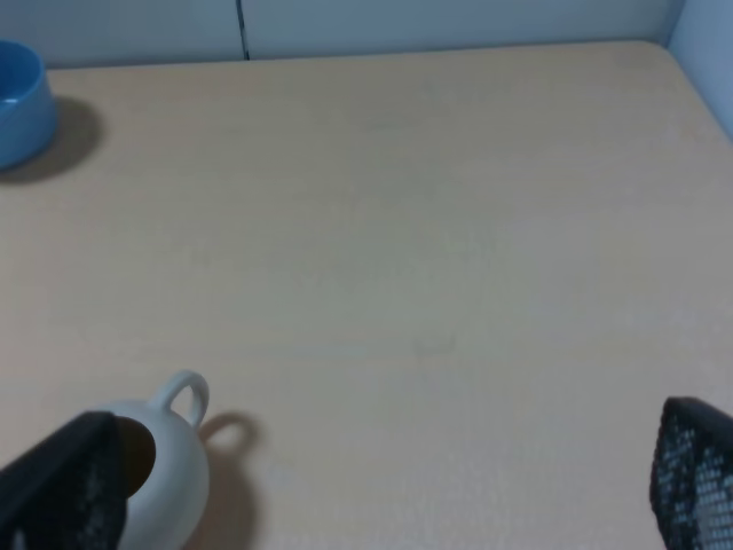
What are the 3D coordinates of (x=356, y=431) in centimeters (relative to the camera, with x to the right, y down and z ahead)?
(-0.4, 9.0, 41.1)

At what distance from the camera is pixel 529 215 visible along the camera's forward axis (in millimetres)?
524

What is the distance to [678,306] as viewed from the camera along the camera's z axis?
0.466m

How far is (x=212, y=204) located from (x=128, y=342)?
134mm

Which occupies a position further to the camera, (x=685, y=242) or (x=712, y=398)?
(x=685, y=242)

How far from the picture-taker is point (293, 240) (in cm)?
51.3

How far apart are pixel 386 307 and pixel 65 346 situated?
0.695 feet

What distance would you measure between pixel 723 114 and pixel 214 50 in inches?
18.32

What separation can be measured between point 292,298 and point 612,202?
0.839ft

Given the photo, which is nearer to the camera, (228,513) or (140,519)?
(140,519)

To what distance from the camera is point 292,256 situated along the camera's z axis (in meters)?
0.502

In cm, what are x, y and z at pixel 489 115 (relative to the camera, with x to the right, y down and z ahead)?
(11.0, -14.3, 60.5)

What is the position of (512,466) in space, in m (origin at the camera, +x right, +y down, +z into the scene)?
(0.085, 0.107, 0.395)

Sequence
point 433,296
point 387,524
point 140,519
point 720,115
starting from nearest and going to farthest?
point 140,519, point 387,524, point 433,296, point 720,115

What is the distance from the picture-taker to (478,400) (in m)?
0.423

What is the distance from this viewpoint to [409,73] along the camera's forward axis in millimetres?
649

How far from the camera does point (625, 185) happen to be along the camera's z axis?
1.783 ft

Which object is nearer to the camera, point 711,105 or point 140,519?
point 140,519

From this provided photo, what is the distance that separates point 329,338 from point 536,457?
148mm

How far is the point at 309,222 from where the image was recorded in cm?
52.4

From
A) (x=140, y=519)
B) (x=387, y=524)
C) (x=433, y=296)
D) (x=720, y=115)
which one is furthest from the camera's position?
(x=720, y=115)

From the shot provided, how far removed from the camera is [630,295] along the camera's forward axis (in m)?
0.473

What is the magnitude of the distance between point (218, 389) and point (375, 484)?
116mm
